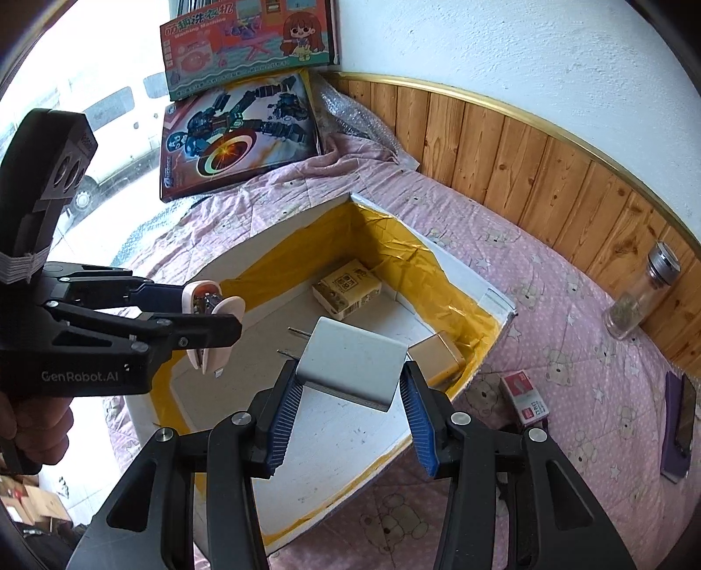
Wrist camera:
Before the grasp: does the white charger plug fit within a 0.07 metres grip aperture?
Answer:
yes
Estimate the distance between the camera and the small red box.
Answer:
0.240 metres
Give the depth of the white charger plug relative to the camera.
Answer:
0.109 metres
